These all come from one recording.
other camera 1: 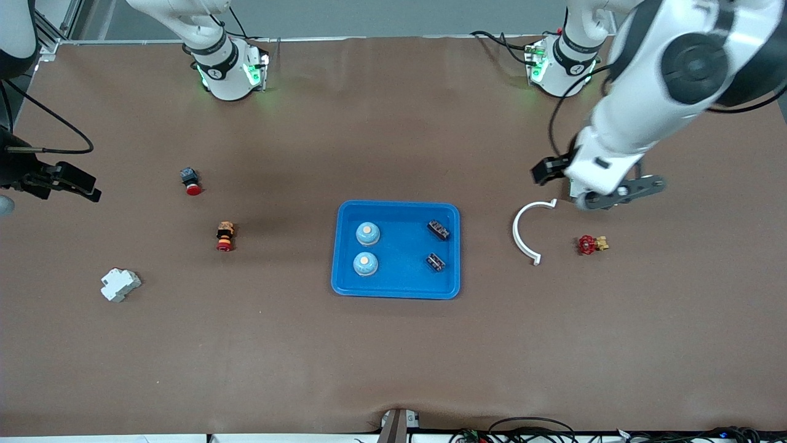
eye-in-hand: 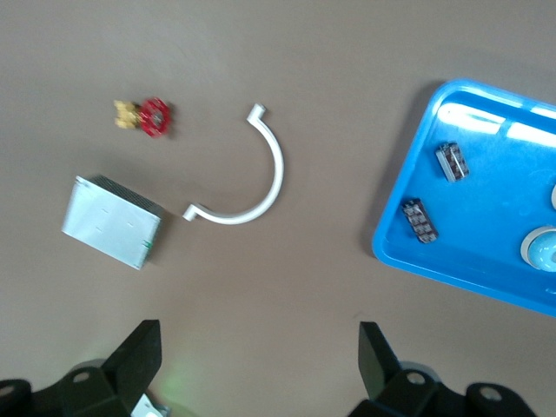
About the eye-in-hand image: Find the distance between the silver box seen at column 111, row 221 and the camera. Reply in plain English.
Looks like 49.6 cm.
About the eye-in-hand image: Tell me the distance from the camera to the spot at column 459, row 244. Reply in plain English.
About 49.9 cm from the camera.
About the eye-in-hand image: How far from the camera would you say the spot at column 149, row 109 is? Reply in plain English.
Maybe 44.1 cm.
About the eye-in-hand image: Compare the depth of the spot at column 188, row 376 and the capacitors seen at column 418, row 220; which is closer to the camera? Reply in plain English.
The capacitors seen at column 418, row 220 are closer to the camera.
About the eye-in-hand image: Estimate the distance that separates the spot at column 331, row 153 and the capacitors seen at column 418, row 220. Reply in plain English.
About 15.2 cm apart.
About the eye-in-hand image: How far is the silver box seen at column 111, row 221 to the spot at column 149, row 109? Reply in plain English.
Roughly 17.8 cm.
